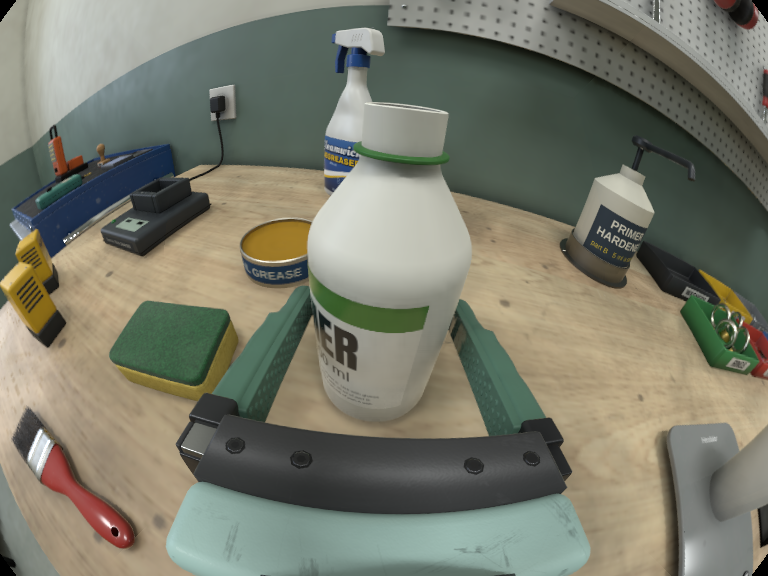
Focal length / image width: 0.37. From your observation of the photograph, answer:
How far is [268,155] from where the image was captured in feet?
1.816

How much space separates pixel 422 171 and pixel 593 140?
1.706 feet

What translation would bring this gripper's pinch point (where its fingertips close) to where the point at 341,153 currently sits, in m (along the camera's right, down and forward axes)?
(-0.059, -0.202, 0.199)

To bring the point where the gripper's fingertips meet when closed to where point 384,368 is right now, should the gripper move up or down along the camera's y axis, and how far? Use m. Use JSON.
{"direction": "down", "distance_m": 0.025}

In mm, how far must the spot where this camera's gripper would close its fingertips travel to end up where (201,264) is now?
234

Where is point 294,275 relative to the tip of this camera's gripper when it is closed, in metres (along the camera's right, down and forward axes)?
(-0.082, -0.022, 0.084)

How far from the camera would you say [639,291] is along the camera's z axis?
0.323 meters

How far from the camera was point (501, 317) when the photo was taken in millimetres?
253

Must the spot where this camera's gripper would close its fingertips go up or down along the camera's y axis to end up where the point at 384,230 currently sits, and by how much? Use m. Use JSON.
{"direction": "up", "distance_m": 0.029}

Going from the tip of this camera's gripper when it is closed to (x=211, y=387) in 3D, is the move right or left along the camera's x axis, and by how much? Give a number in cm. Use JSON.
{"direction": "left", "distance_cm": 11.2}

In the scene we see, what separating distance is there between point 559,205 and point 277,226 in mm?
505

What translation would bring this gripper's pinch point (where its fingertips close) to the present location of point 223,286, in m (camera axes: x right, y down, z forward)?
(-0.159, -0.012, 0.082)

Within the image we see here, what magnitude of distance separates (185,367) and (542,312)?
1.042ft

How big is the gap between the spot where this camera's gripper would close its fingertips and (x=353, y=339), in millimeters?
58

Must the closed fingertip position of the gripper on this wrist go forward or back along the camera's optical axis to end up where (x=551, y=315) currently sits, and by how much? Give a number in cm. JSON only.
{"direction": "forward", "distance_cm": 9.3}

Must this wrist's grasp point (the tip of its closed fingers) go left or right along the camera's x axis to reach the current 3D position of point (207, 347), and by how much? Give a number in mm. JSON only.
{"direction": "left", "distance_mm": 115}

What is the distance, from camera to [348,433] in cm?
15.9

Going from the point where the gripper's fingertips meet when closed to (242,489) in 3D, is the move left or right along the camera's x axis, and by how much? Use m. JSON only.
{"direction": "left", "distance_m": 0.026}

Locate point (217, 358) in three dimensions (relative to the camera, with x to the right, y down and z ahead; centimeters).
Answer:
(-11.3, 4.8, 16.4)

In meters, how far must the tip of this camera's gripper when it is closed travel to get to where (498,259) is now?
0.226
